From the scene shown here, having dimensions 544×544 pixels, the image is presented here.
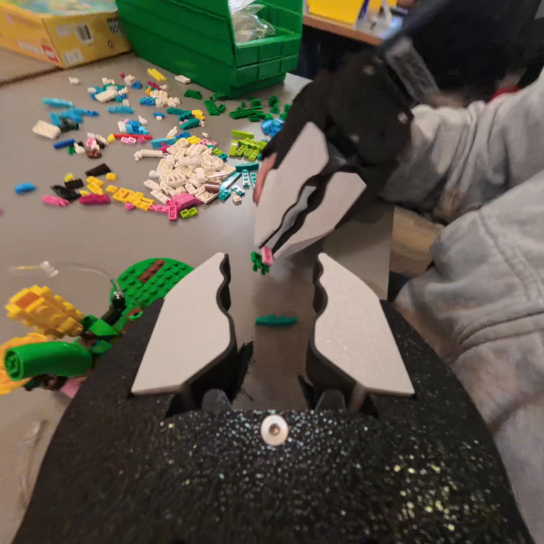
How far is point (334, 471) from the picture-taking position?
1.72 inches

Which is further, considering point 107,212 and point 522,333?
point 107,212

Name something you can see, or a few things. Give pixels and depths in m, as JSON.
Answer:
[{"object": "round green studded plate", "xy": [153, 282], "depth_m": 0.181}, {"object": "grey bench", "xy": [88, 235], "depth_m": 0.208}, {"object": "green tube", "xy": [50, 360], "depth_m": 0.107}, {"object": "bench stand stacked green bins", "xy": [212, 44], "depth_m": 0.364}, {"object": "yellow brick flower", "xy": [44, 312], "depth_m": 0.111}, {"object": "yellow cardboard box", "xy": [59, 32], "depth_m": 0.365}]

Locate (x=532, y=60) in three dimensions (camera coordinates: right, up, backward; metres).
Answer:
(0.106, 0.086, -0.093)

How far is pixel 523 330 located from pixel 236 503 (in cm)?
17.1

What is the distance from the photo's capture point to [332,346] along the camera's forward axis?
0.07 meters

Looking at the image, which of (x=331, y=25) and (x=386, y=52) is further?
(x=331, y=25)

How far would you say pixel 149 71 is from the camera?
0.43 meters

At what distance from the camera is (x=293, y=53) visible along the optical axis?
463 mm

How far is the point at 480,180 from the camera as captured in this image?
0.874 feet

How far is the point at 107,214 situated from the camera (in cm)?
22.5

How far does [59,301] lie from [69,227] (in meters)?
0.13

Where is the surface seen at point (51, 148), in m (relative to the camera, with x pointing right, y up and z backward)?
(-0.259, 0.145, -0.269)

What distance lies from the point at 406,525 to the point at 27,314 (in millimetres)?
156

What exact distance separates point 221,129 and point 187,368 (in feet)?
1.26

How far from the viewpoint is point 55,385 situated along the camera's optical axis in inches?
4.78

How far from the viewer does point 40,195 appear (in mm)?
226

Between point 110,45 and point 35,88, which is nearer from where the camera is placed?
point 35,88
